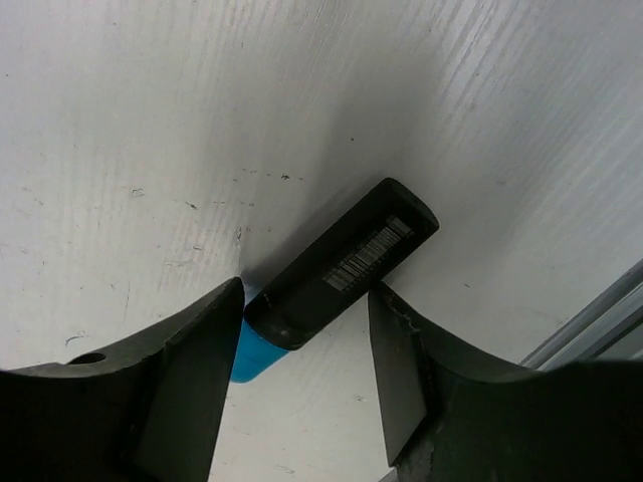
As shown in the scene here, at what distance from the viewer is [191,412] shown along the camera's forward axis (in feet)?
0.31

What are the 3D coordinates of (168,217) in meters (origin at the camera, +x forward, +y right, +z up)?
(0.138, -0.054, 0.010)

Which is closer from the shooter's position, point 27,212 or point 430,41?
point 430,41

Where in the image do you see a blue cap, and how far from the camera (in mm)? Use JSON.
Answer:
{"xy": [251, 353], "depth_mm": 152}

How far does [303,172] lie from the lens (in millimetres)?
124

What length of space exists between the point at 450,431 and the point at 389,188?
73 millimetres

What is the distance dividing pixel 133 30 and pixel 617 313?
190 millimetres

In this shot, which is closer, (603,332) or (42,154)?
(42,154)

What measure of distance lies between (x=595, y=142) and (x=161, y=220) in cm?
14.0

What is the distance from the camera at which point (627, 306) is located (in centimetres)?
14.8

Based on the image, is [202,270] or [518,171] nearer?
[518,171]

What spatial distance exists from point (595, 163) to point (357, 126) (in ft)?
0.23

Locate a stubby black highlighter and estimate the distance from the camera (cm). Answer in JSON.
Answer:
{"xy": [342, 256], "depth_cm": 12.6}

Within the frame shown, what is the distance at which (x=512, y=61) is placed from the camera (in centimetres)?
10.1

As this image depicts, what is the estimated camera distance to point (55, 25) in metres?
0.10

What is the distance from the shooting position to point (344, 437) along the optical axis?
0.702ft

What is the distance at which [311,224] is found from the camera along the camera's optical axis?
5.31 inches

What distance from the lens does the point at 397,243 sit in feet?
0.41

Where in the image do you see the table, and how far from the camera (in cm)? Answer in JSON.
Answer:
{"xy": [151, 121], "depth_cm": 11.8}

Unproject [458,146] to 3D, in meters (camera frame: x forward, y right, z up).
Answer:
(0.115, 0.040, 0.030)
